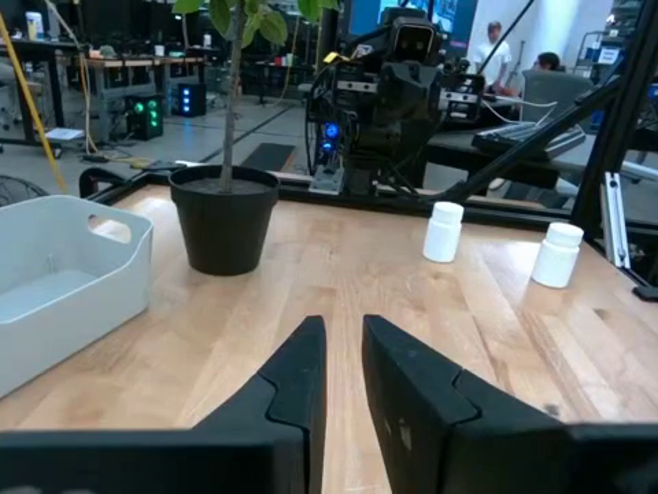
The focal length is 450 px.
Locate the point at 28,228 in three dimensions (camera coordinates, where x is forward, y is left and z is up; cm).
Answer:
(40.1, 28.6, 1.8)

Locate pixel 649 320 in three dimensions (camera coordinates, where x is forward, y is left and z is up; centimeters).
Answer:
(49.1, -34.0, -7.8)

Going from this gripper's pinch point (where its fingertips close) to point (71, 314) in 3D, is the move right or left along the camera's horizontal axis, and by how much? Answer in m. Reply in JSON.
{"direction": "left", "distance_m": 0.192}

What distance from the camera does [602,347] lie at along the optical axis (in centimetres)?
43.1

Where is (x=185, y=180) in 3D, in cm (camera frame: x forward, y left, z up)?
(49.4, 16.3, 7.5)

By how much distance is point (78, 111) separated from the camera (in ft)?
14.119

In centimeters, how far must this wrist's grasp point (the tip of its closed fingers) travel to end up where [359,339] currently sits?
29.5

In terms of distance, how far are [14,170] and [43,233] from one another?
370.4 centimetres

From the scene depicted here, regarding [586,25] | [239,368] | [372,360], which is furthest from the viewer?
[586,25]

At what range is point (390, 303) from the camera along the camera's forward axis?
1.518 feet

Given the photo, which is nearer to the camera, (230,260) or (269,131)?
(230,260)

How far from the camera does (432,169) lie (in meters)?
1.140

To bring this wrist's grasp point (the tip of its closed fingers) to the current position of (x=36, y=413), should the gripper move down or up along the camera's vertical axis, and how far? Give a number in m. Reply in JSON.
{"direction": "down", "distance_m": 0.089}

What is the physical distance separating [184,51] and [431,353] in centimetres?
578.1

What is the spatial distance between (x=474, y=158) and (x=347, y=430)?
82.2 cm

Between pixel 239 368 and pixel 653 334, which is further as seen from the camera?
pixel 653 334

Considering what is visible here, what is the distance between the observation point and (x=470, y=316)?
45.8 cm

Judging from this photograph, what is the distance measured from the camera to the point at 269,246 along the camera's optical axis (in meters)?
0.562

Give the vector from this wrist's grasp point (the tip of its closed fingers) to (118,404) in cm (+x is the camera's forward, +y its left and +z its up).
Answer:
(18.3, 14.7, -8.7)

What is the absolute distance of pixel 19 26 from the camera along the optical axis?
12.106ft

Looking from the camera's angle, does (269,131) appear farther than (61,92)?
Yes

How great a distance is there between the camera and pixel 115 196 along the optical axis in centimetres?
64.5

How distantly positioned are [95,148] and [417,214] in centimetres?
418.2

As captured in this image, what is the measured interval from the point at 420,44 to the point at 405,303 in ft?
1.065

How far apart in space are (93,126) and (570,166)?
14.755 feet

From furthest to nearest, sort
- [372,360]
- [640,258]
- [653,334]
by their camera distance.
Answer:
1. [640,258]
2. [653,334]
3. [372,360]

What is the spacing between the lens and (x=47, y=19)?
3.722 metres
